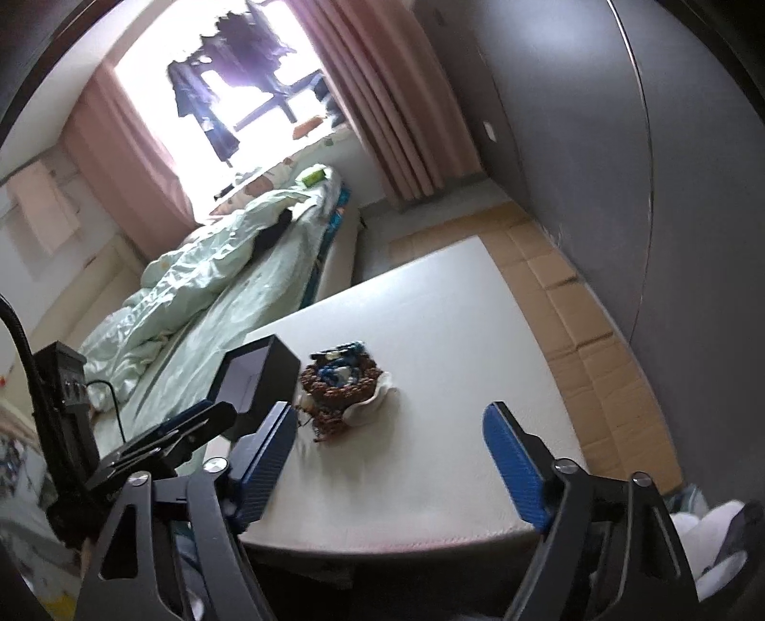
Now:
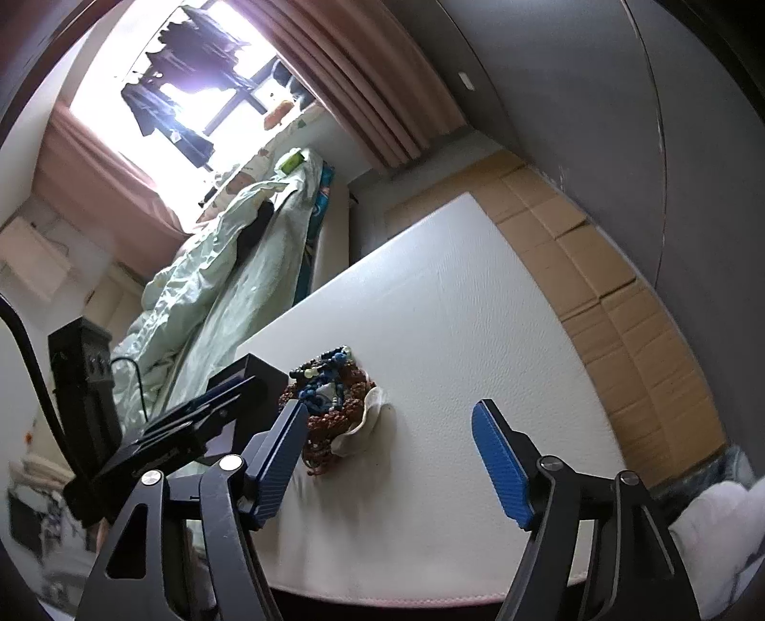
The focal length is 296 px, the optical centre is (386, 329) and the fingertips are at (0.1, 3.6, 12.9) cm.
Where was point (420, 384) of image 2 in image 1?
[423, 375]
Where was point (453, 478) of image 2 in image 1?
[446, 447]
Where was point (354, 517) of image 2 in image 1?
[355, 476]
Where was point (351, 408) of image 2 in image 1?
[366, 384]
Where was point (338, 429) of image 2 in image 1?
[353, 399]
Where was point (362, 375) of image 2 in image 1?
[374, 363]
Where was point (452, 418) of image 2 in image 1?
[449, 404]
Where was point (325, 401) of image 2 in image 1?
[341, 379]
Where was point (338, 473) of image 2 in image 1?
[342, 441]
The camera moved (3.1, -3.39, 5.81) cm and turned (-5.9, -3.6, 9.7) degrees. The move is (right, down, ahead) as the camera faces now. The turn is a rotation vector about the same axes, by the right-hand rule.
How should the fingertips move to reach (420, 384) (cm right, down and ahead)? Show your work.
In image 1: (423, 375)
Lens distortion: small
With the camera's turn undone = (423, 375) rotated by (5.9, 3.6, -9.7) degrees = (446, 336)
Disparity in y = 336 - 384 = -48 px
Pixels from centre = 336 - 329 = 7 px
Depth = (focal length · move down - pixels from centre · move ahead) / disparity = (296 · (-3.39) - 7 · 5.81) / (-48) = (-1003.44 - 40.67) / (-48) = -1044.11 / (-48) = 21.8 cm
Right of the camera = (x - centre x) · depth / focal length = (420 - 386) · 21.8 / 296 = 2.5 cm
Down from the camera = (y - centre y) · depth / focal length = (384 - 329) · 21.8 / 296 = 4.1 cm
Offset = (right, down, depth) - fingertips = (2.5, 4.1, 21.8) - (0.1, 3.6, 12.9) = (2.4, 0.5, 8.9) cm
Between the fingers? no
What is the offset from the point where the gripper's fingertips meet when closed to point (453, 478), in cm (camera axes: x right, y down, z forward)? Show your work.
In image 1: (446, 447)
Lens distortion: too large to triangulate
Depth ≈ 16.0 cm
Right of the camera ≈ 4.1 cm
Down from the camera ≈ 9.0 cm
Offset = (right, down, depth) - fingertips = (4.1, 9.0, 16.0) - (0.1, 3.6, 12.9) = (4.0, 5.4, 3.1) cm
Between the fingers? no
